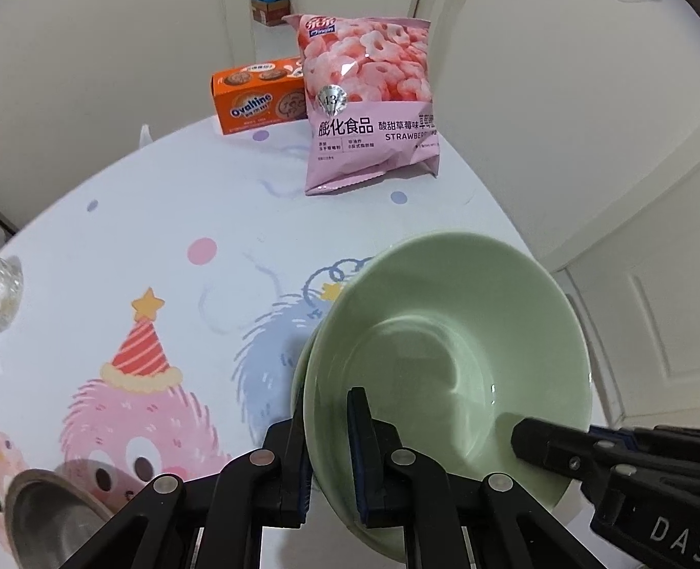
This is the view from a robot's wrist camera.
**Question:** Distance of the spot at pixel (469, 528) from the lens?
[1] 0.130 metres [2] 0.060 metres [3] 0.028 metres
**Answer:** 2

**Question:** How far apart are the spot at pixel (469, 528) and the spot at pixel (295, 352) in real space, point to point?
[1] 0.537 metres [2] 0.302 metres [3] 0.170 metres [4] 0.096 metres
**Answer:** 3

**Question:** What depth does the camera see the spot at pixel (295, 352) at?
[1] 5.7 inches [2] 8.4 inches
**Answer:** 2

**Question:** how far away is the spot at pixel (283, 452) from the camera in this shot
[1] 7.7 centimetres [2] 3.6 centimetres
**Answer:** 1

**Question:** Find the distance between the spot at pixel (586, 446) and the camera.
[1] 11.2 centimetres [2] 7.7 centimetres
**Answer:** 2

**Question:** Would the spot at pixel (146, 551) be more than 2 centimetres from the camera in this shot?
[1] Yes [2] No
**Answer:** 1

